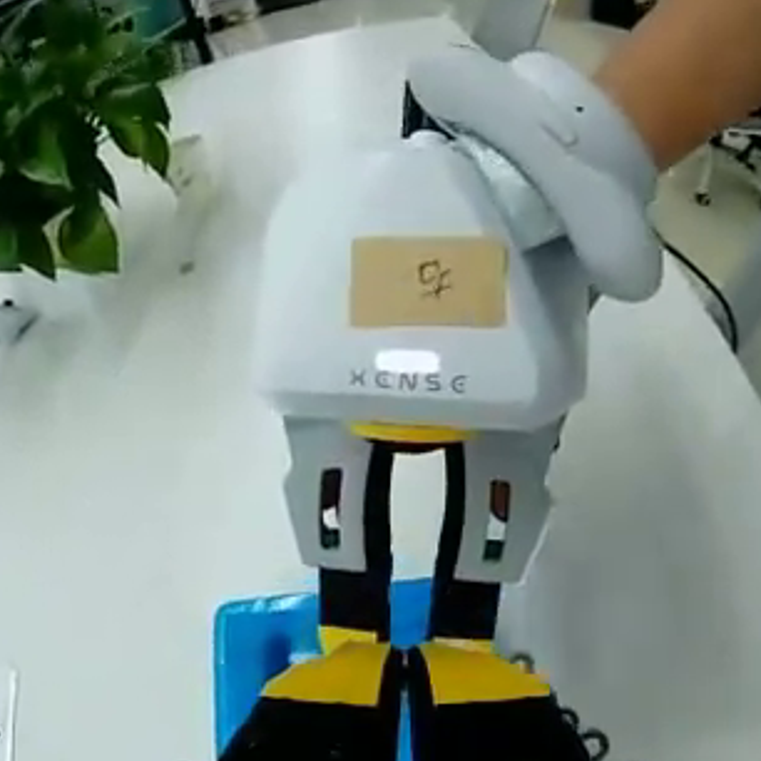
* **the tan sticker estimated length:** 25 mm
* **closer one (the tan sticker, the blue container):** The tan sticker
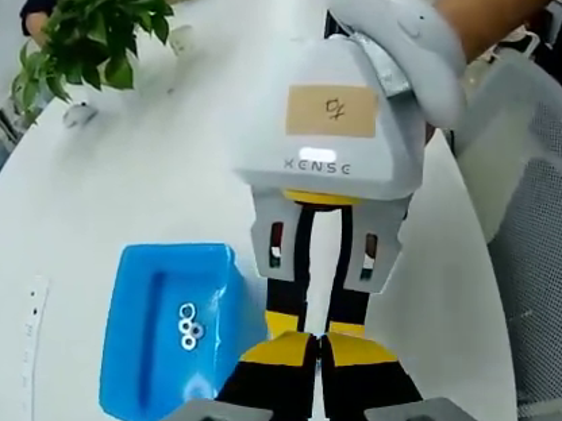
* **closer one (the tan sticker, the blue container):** The tan sticker
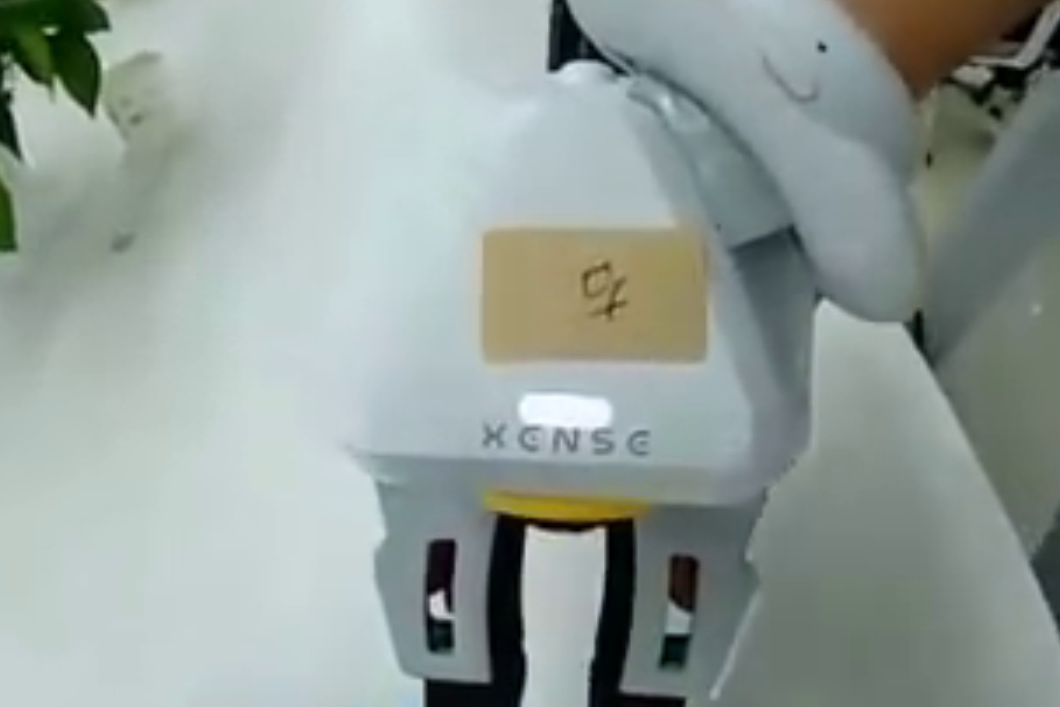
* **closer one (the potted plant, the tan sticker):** The tan sticker
